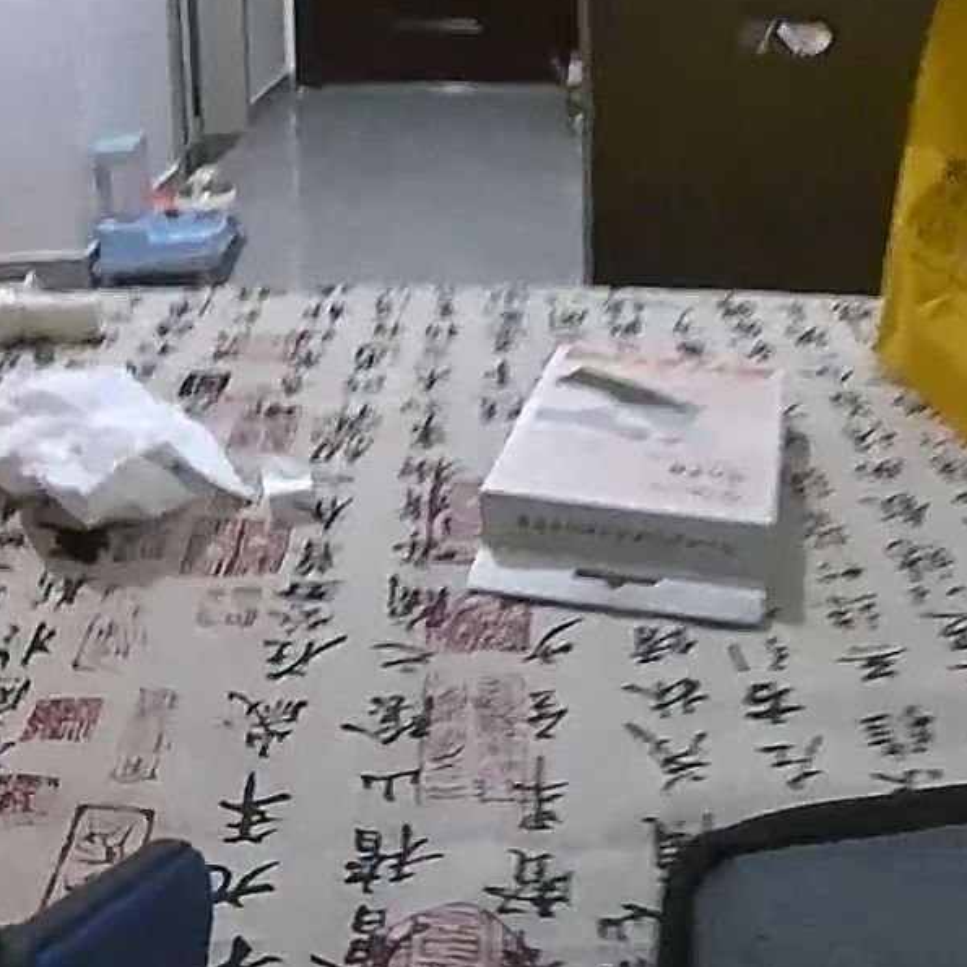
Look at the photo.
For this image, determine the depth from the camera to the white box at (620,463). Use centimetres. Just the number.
40.7

